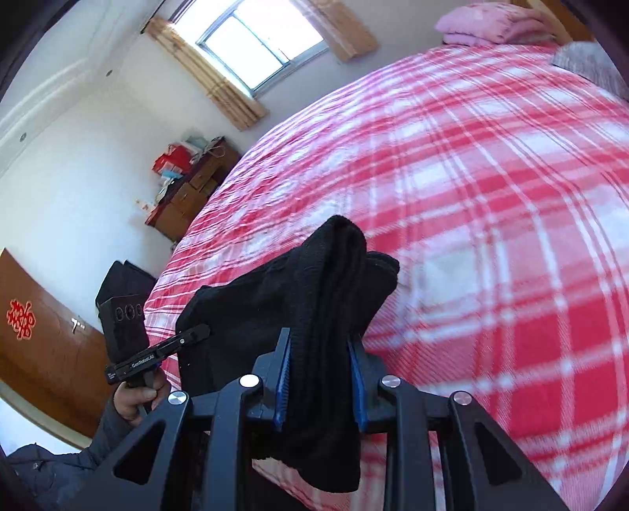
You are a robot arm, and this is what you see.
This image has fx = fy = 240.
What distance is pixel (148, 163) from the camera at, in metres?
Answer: 2.047
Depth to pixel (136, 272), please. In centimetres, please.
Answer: 179.5
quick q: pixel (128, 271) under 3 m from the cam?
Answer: Yes.
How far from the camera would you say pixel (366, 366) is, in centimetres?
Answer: 8.6
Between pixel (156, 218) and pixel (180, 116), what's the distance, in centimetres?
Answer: 137.7
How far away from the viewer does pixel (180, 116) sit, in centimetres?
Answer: 214.0
